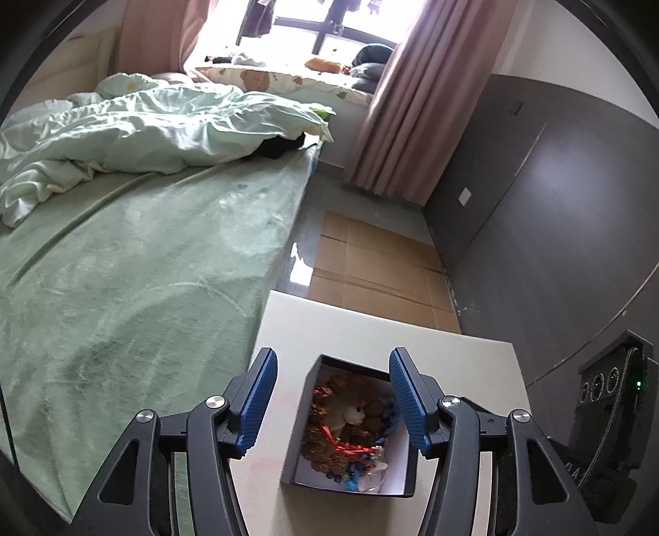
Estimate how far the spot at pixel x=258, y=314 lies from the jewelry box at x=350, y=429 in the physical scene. Approx. 17.0 cm.
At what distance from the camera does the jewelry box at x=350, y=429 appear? Approx. 20.7 cm.
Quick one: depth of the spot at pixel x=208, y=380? Approx. 21.6 cm.
